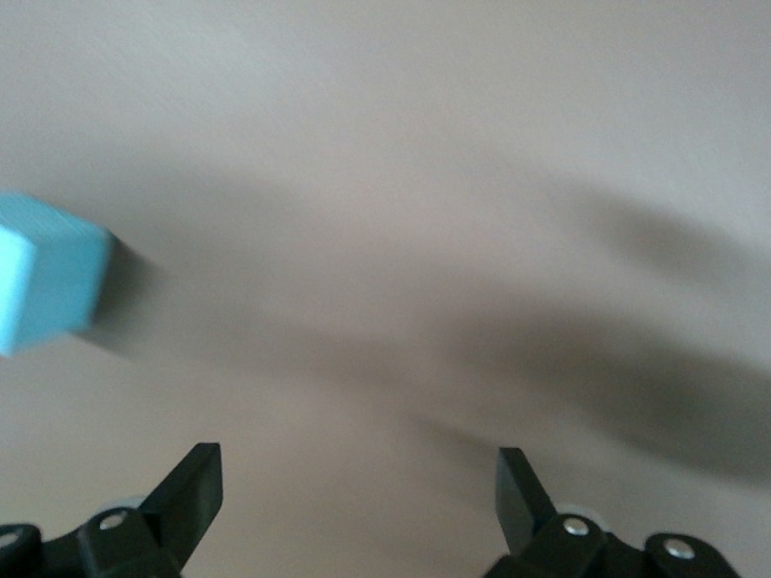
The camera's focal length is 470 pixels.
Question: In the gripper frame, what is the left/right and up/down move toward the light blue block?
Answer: 6.2 inches left, 3.0 inches up.

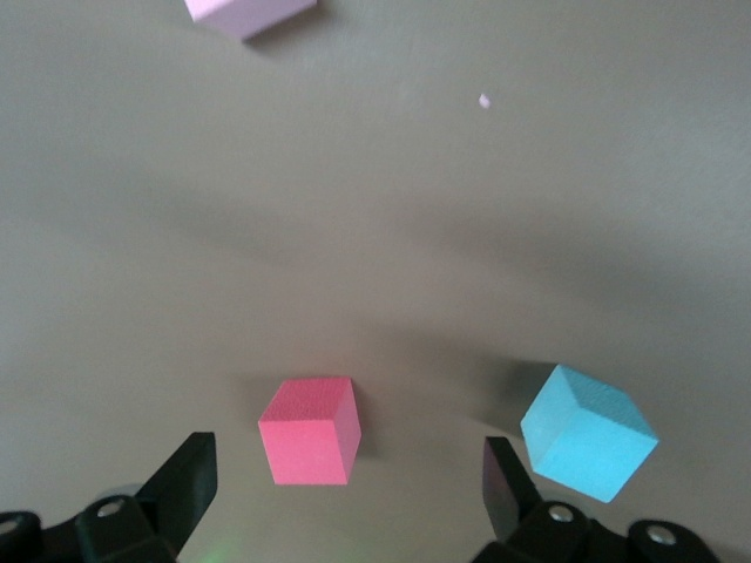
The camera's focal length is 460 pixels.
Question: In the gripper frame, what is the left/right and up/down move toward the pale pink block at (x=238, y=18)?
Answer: 2.9 inches left, 8.4 inches up.

